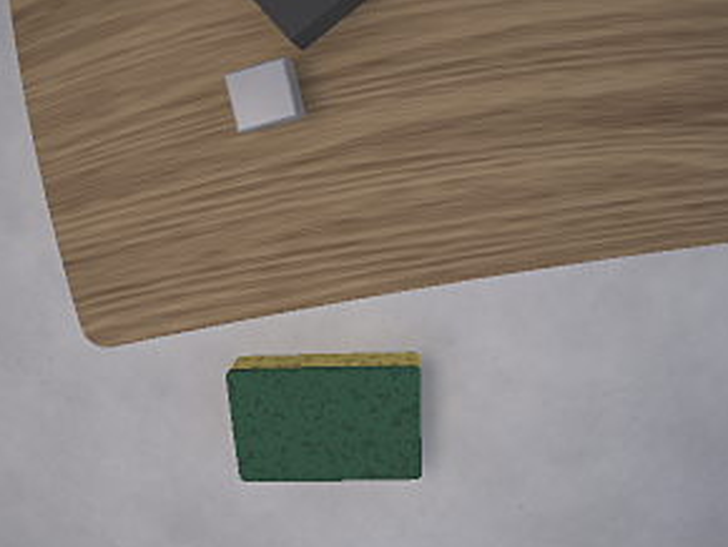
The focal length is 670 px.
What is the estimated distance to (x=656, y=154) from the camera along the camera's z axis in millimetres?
359

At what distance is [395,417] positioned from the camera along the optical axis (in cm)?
37.2

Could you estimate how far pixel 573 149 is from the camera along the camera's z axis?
0.36 m

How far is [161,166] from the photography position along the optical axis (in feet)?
1.23

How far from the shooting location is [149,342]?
0.40 meters

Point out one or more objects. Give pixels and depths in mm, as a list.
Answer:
- cube [264,96]: 334 mm
- sponge [327,417]: 374 mm

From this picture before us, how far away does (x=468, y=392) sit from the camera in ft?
1.30

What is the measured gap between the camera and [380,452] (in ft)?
1.24

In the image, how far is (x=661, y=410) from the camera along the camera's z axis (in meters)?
0.39

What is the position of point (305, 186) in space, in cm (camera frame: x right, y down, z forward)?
(-3.3, -4.9, 37.5)
